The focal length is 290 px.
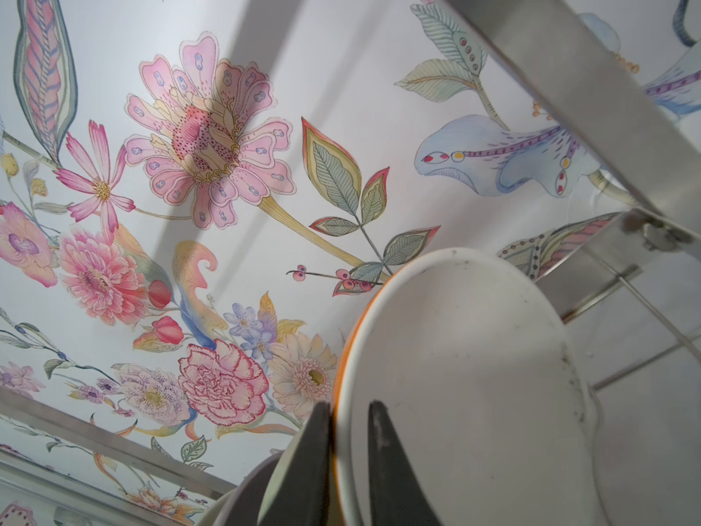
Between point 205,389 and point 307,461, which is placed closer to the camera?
point 307,461

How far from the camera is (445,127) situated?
22.8 cm

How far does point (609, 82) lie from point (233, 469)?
62.4 cm

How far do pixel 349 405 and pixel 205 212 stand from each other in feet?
0.85

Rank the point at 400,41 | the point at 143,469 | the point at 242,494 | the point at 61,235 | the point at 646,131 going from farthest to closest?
the point at 61,235 → the point at 143,469 → the point at 400,41 → the point at 242,494 → the point at 646,131

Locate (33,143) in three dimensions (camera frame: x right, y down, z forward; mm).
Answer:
(-295, -104, 264)

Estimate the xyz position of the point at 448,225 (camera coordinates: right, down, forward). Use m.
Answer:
(0.088, -0.033, 0.264)

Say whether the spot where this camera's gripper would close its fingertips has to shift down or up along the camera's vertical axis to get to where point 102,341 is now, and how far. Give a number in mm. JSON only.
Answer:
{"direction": "down", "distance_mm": 50}

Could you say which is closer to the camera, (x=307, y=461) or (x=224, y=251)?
(x=307, y=461)

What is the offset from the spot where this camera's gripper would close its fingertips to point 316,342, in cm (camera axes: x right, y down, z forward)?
(-3.8, 4.0, 25.1)

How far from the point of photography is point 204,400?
0.43 meters

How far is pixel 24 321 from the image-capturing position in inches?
15.14

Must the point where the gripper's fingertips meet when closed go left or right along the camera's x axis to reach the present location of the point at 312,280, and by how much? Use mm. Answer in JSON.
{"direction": "left", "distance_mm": 38}

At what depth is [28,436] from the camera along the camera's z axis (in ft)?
1.71

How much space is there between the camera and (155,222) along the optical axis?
0.29 meters

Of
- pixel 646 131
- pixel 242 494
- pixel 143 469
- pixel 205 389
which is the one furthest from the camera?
pixel 205 389

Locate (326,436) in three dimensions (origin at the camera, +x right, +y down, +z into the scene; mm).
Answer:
(-6, 42, 78)

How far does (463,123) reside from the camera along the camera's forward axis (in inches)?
8.87

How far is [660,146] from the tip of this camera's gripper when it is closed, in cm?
13.8

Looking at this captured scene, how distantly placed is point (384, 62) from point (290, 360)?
31.1 centimetres

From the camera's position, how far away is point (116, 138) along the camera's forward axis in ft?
0.84

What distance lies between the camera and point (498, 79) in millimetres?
209

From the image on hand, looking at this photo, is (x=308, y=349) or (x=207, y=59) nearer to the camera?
(x=207, y=59)

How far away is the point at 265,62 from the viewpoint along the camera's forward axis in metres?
0.22

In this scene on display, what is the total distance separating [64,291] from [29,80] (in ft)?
0.73

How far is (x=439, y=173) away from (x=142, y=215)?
290 mm

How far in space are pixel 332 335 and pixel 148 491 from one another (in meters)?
0.55
